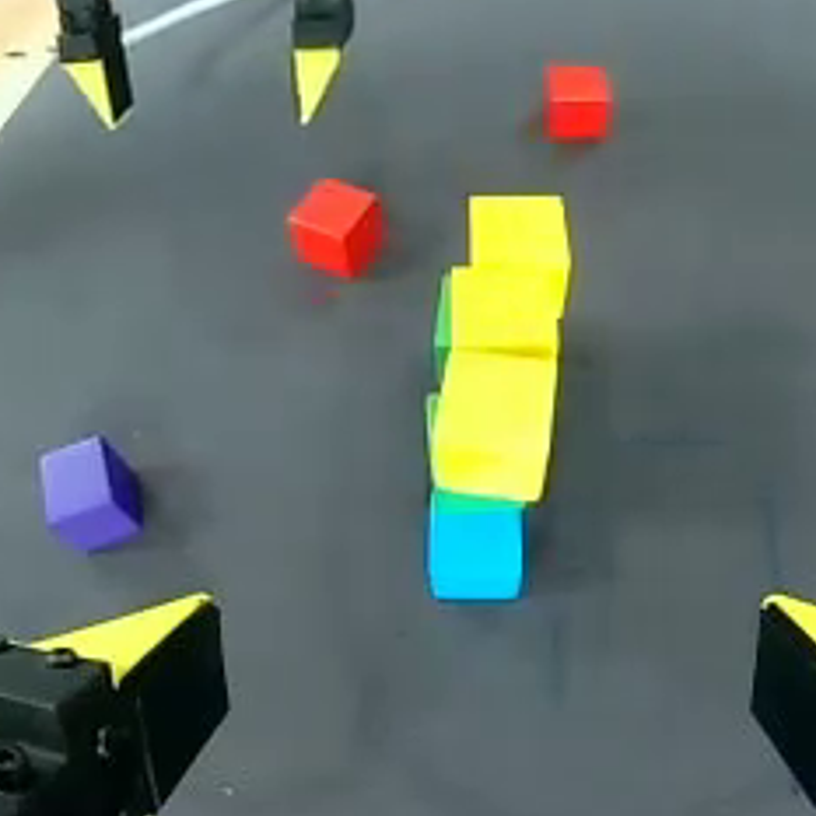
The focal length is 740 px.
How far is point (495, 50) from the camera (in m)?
0.445
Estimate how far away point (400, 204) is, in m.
0.362
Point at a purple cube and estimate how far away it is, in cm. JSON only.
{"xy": [92, 499], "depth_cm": 23.3}
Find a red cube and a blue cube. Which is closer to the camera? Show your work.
Red cube: pixel (341, 218), depth ≈ 31.6 cm
Blue cube: pixel (474, 558), depth ≈ 23.2 cm
Depths: 23.2 < 31.6
Closer to the camera: blue cube
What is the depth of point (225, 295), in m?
0.326
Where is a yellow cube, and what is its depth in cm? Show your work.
Location: (499, 400)
Opposite edges: (484, 494), (501, 355)
Span in pixels = √((501 - 484)² + (494 - 355)²) = 140 px
True span ≈ 3.8 cm
Distance = focal length · true span / span in pixels = 740 · 3.8 / 140 = 20.1 cm
